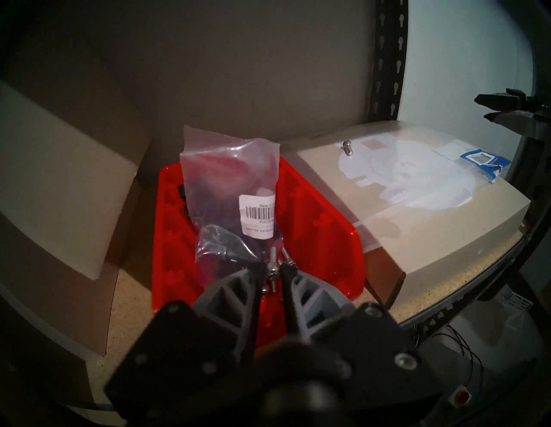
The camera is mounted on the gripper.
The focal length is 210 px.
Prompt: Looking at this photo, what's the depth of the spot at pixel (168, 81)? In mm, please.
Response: Approx. 259 millimeters

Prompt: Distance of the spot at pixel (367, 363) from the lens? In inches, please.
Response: Approx. 2.1 inches

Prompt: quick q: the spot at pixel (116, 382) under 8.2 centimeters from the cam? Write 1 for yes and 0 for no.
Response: 1

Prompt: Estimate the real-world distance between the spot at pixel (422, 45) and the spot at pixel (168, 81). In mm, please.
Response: Approx. 457 millimeters

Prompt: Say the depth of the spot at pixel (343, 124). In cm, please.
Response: Approx. 38.2 centimeters

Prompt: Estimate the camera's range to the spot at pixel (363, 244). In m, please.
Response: Approx. 0.132 meters

